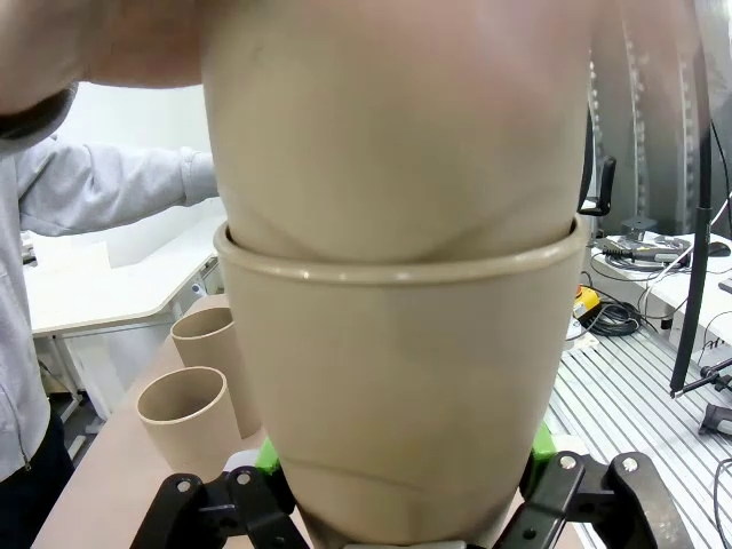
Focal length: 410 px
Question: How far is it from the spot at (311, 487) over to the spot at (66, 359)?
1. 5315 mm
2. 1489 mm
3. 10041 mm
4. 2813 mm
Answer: 4

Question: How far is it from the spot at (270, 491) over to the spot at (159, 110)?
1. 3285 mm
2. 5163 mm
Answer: 1

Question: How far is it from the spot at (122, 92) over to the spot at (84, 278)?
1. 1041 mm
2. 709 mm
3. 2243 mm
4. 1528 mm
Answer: 4

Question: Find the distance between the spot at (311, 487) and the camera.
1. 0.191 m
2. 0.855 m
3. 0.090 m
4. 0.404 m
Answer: 3

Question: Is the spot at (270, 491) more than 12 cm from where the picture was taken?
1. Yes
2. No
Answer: 2

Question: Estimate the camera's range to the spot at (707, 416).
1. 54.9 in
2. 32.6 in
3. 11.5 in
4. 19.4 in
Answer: 4

